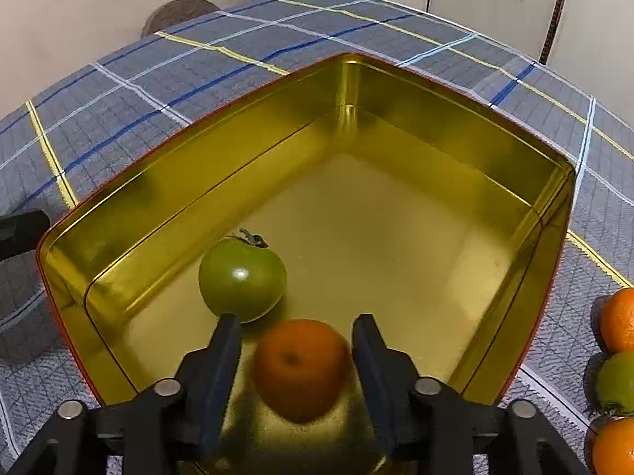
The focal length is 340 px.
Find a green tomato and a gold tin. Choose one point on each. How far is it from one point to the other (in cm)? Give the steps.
Green tomato: at (241, 281), depth ≈ 13.0 cm
Gold tin: at (565, 194), depth ≈ 13.8 cm
Gap across the image ≈ 17.4 cm
Depth gap = 13.8 − 13.0 = 0.8 cm
Total distance = √(gap across the image² + depth gap²) = √(17.4² + 0.8²) = 17.4 cm
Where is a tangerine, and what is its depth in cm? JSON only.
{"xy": [300, 368], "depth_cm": 9.4}
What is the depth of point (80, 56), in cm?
112.3
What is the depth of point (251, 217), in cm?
18.7
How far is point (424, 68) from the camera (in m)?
0.302
